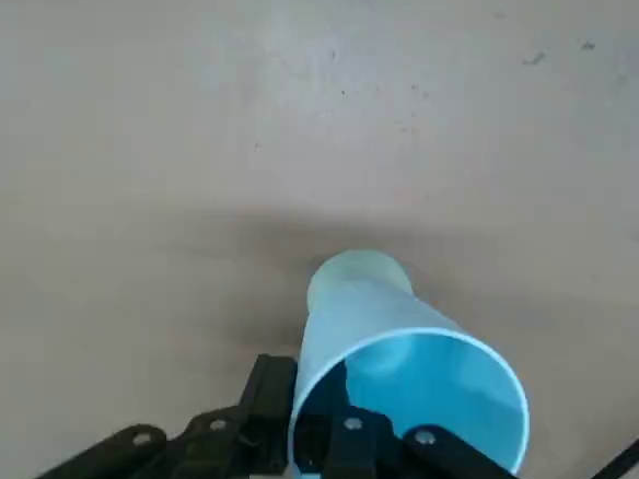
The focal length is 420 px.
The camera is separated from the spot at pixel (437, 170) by 0.286 m.
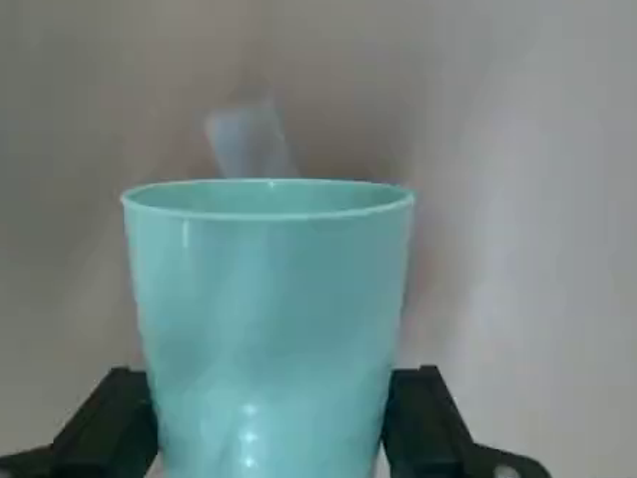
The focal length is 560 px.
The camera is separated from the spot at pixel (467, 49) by 0.219 m.
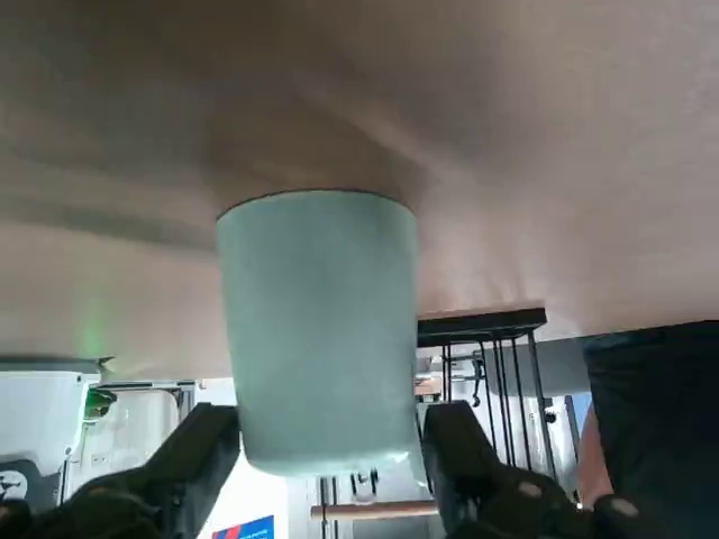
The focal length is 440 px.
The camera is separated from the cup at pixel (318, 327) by 0.126 m.
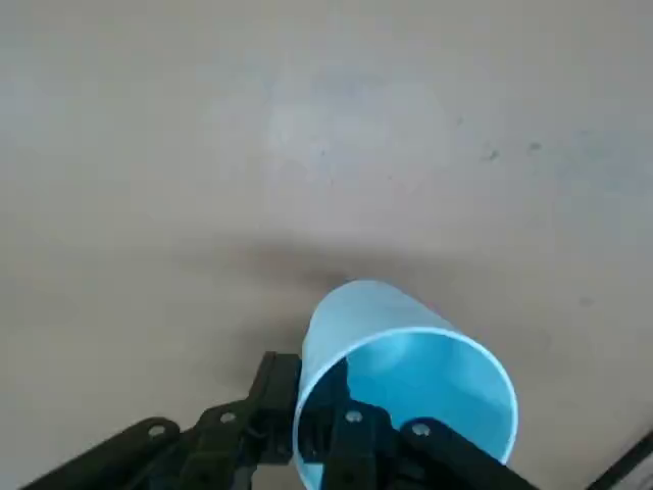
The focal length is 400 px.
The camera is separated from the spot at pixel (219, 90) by 0.306 m.
